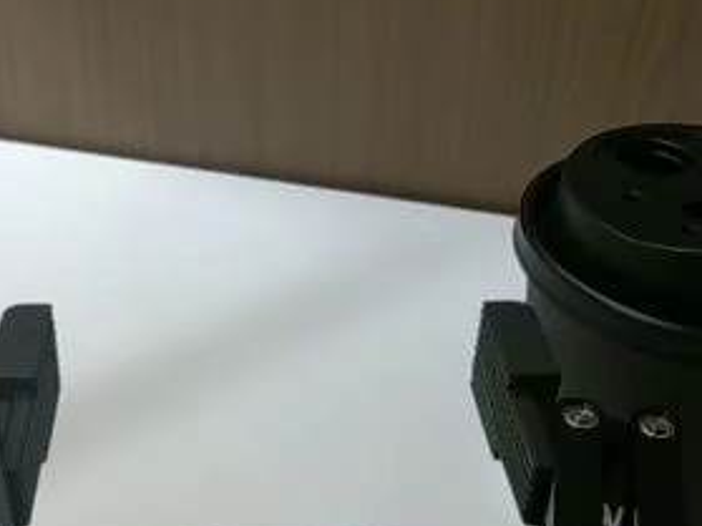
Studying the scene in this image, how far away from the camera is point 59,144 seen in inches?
18.33

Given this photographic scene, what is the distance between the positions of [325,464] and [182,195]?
0.17 m

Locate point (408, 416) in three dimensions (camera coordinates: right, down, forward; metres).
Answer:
(0.018, 0.051, 0.345)

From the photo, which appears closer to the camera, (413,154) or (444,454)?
(444,454)

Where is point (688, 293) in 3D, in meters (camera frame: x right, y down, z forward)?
(0.072, 0.006, 0.229)

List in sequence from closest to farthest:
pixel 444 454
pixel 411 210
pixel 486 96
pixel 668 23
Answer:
pixel 444 454 → pixel 668 23 → pixel 486 96 → pixel 411 210

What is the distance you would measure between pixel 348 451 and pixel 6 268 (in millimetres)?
162

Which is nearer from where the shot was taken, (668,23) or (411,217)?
(668,23)

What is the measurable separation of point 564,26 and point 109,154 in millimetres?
214

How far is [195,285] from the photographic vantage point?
391 mm

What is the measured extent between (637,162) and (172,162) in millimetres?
250

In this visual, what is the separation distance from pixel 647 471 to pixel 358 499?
0.17 meters

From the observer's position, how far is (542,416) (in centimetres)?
16.4

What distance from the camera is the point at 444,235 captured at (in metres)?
0.43

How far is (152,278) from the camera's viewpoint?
391 millimetres

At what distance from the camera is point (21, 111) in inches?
18.08

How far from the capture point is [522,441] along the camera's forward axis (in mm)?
162

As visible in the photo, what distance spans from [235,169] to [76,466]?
7.24 inches

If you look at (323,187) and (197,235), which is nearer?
(197,235)

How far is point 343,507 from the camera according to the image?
311mm

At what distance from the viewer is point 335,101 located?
42.6cm

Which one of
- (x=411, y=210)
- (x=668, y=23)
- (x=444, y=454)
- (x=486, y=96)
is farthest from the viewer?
(x=411, y=210)

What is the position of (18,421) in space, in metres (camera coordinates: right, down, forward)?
(-0.053, 0.025, 0.153)
